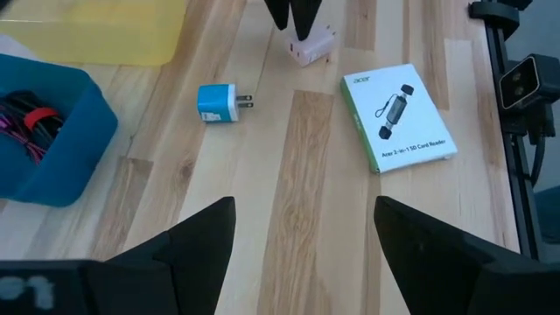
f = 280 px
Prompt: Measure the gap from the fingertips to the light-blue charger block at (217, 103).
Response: 209 millimeters

